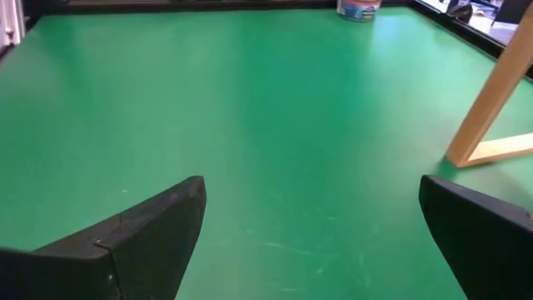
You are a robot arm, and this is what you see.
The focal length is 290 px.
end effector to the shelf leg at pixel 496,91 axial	0.143 metres
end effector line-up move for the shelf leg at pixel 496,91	0.163 metres right and 0.007 metres up
